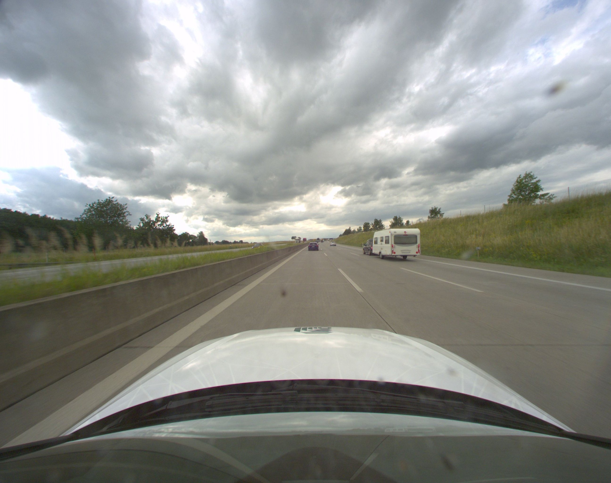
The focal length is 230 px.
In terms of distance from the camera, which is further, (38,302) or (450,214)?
(450,214)

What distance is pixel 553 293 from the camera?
20.8ft

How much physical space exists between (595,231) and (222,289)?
22456 mm

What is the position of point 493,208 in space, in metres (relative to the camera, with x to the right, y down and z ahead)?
(24.70, -4.15, 30.65)

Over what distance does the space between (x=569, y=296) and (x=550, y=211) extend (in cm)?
2233

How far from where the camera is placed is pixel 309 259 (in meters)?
20.0

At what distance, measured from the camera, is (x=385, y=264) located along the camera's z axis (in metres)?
14.5

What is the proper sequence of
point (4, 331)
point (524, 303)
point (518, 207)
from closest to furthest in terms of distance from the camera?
point (4, 331) → point (524, 303) → point (518, 207)

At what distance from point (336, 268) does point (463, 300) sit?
7.43 meters

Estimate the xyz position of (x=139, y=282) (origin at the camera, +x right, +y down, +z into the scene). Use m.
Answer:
(-3.03, 0.74, 4.08)

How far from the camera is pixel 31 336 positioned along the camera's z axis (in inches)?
96.8

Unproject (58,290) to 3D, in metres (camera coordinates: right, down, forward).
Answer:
(-3.29, 0.65, 2.99)

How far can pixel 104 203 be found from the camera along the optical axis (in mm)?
37321

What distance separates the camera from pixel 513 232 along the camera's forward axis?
2137 cm

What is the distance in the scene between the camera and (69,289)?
3.16m

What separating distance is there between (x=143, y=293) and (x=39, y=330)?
5.10 feet

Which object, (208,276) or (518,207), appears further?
(518,207)

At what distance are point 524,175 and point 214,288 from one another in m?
44.0

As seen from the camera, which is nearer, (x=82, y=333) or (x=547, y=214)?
(x=82, y=333)

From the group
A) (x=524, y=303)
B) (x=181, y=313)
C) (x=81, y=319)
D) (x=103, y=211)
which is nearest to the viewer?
(x=81, y=319)

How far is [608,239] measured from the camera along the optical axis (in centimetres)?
1295

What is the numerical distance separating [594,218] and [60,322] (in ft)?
89.1

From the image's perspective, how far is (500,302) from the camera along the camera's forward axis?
18.0 feet
